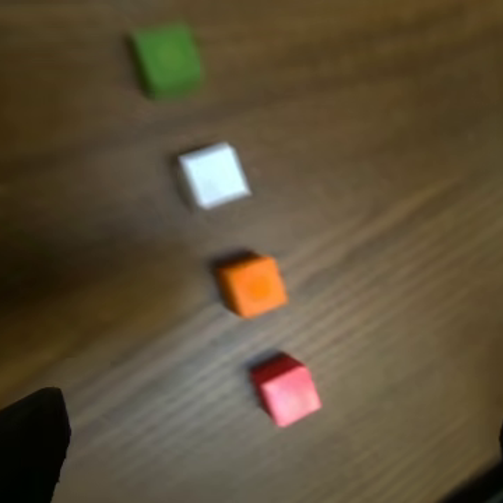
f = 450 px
How far to the side of the end effector does the green cube at pixel (166, 62) lie? Use millimetres. Roughly is fine.
left by 64
camera view, up or down, to get the fingers pointed at the green cube at pixel (166, 62)
up
How deep is the green cube at pixel (166, 62) relative to the fingertips, in the gripper's pointing direction? Use millimetres. Roughly is fine. Leave out the unit.
159
